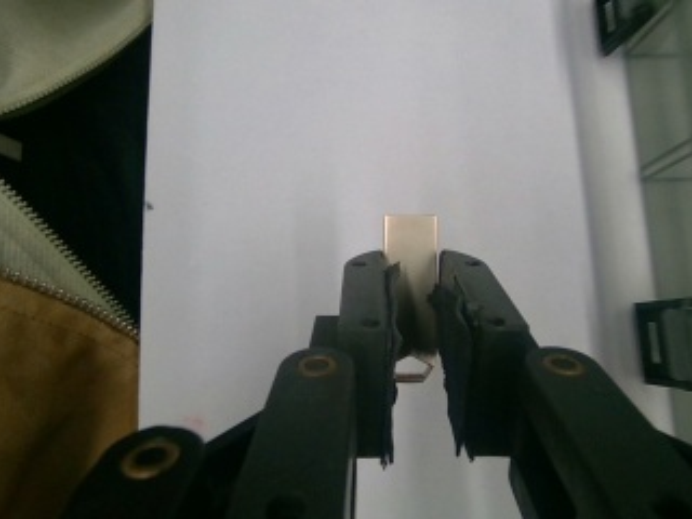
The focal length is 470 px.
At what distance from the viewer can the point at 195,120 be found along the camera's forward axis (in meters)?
0.169

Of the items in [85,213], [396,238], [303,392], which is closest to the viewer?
[303,392]

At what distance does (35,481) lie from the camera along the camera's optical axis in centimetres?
16.2

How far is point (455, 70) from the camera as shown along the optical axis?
17.1 cm

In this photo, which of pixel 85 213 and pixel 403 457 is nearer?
pixel 403 457

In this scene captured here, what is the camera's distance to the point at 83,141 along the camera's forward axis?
208 mm

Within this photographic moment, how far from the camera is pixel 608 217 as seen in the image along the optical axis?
0.162 metres

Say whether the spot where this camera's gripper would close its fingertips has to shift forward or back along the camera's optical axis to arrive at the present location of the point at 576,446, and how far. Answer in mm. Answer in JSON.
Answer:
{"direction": "back", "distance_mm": 61}

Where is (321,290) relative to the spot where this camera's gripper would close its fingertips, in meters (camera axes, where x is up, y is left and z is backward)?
(-0.004, 0.023, -0.048)

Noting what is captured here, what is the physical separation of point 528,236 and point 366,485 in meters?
0.099

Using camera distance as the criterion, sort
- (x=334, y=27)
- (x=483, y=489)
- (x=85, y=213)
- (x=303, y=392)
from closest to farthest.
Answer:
(x=303, y=392) → (x=483, y=489) → (x=334, y=27) → (x=85, y=213)

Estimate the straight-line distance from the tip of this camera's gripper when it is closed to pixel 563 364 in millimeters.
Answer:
49

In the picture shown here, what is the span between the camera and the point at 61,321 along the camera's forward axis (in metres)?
0.168

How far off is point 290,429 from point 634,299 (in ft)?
0.486

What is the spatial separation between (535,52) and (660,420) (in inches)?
5.41

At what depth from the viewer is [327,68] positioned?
0.562ft

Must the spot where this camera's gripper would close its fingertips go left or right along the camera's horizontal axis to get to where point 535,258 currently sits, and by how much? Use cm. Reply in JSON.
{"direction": "right", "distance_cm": 5.1}

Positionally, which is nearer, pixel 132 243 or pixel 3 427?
pixel 3 427

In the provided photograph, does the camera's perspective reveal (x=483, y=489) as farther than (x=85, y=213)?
No

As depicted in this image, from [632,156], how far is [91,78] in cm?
22.6

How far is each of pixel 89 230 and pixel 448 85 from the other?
0.154 m

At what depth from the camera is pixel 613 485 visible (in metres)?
0.045

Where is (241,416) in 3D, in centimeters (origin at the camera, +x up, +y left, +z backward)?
(-5.1, 3.4, -15.4)

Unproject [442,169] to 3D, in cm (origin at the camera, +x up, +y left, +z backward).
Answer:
(3.2, -3.4, -16.5)

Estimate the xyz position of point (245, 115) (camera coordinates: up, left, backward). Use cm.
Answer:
(5.1, 3.5, -16.9)

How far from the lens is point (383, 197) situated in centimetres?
16.4

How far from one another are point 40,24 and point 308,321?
0.623 ft
